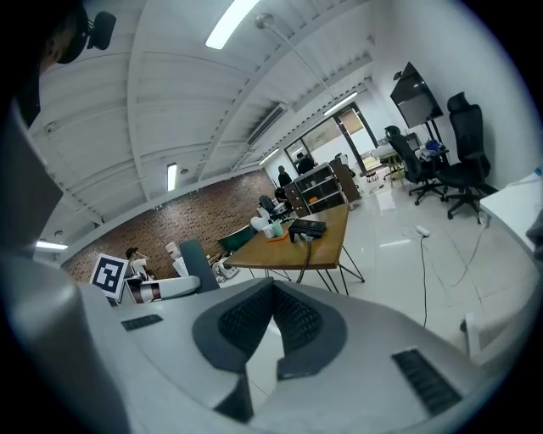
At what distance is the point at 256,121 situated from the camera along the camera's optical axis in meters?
2.700

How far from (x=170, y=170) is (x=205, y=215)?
6.429ft

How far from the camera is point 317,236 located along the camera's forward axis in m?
0.599

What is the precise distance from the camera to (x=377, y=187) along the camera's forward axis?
2.395 m

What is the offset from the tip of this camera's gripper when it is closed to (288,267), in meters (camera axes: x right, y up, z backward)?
(0.073, -0.163, -0.408)

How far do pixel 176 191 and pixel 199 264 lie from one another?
4.131 metres

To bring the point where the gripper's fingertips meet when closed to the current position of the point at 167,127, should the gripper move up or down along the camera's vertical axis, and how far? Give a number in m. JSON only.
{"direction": "up", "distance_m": 1.461}

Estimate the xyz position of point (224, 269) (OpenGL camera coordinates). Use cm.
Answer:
(-90.0, -97.8, -218.0)

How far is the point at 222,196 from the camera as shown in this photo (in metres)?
4.235

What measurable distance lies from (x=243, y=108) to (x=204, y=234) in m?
3.410

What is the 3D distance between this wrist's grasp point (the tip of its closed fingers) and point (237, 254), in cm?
102.8

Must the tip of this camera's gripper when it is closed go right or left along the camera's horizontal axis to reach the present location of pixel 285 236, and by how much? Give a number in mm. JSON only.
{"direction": "right", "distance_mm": 91}

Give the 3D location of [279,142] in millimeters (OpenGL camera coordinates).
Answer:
(246, 2846, -4540)

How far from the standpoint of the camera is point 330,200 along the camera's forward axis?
8.469 feet

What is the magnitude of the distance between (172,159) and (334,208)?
10.617 feet

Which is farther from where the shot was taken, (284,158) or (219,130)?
(284,158)

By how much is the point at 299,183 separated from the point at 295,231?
1.980 meters

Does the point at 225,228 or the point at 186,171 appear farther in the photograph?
the point at 225,228

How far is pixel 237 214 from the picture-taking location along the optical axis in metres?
4.474

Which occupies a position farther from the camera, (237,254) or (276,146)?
(276,146)

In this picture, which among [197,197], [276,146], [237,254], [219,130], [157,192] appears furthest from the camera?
[276,146]

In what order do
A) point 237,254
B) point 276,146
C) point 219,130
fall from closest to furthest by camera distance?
1. point 237,254
2. point 219,130
3. point 276,146

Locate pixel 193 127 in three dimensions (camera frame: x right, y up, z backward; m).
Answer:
(-1.432, 1.606, -1.817)

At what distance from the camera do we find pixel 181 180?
337.3cm

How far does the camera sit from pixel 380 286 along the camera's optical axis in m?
0.745

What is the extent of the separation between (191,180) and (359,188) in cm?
500.7

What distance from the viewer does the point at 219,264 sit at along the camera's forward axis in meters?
2.216
